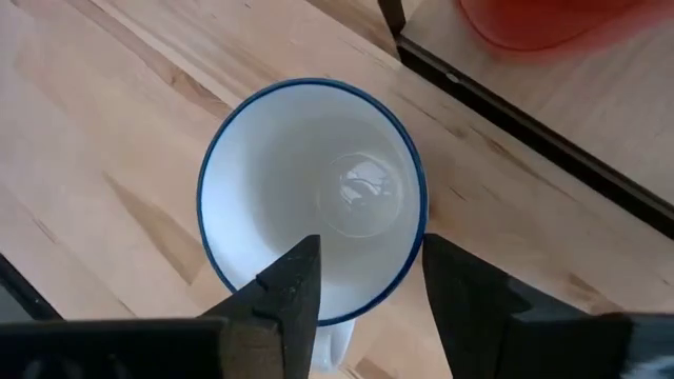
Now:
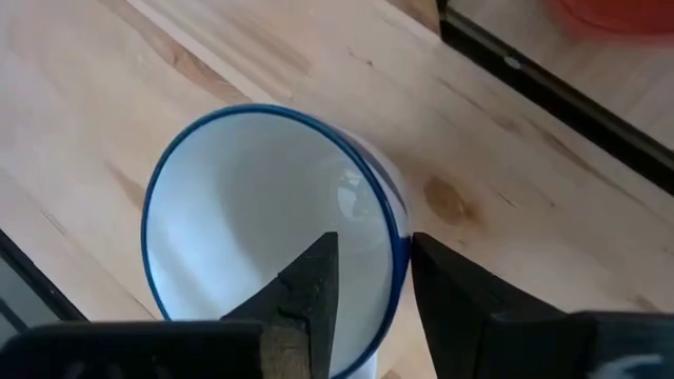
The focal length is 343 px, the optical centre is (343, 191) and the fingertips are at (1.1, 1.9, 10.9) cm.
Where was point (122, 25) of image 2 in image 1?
[126, 51]
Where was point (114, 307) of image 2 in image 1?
[99, 314]
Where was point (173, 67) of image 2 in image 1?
[170, 87]
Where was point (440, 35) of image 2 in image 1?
[399, 59]
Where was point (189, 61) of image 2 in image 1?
[185, 82]
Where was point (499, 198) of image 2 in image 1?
[453, 194]
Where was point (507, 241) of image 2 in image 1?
[463, 232]
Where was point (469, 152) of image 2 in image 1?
[428, 156]
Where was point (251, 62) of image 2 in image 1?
[241, 83]
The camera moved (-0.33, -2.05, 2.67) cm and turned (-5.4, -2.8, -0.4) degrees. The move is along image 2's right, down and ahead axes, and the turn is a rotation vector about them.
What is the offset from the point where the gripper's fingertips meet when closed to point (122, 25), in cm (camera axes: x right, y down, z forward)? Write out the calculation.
Match in image 1: (126, 51)
Lens distortion: small
With the camera's turn undone = (126, 51) rotated by (5.4, 2.8, 0.4) degrees = (141, 15)
Shift in x = 141 − 122 = 19 px
Pixels from centre = 141 − 343 = -202 px
Depth = (focal length × move right − pixels from centre × move ahead) / shift = (343 × (-0.33) − (-202) × 2.67) / 19 = (-113.19 − (-539.34)) / 19 = 426.15 / 19 = 22.4 cm
Right of the camera ≈ -14.6 cm
Down from the camera ≈ -11.0 cm
From the fingertips = (right, down, depth) − fingertips = (-14.6, -11.0, 22.4) − (1.1, 1.9, 10.9) = (-15.7, -12.9, 11.5) cm
Between the fingers? no
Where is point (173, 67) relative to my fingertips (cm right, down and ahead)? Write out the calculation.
Match in image 1: (170, 87)
Lens distortion: small
With the camera's turn undone = (170, 87) rotated by (5.4, 2.8, 0.4) degrees = (186, 52)
Shift in y = 52 − 67 = -15 px
Pixels from centre = 52 − 191 = -139 px
Depth = (focal length × move down − pixels from centre × move ahead) / shift = (343 × (-2.05) − (-139) × 2.67) / (-15) = (-703.15 − (-371.13)) / (-15) = -332.02 / (-15) = 22.1 cm
Right of the camera ≈ -11.1 cm
Down from the camera ≈ -8.1 cm
From the fingertips = (right, down, depth) − fingertips = (-11.1, -8.1, 22.1) − (1.1, 1.9, 10.9) = (-12.2, -10.0, 11.2) cm
Between the fingers? no
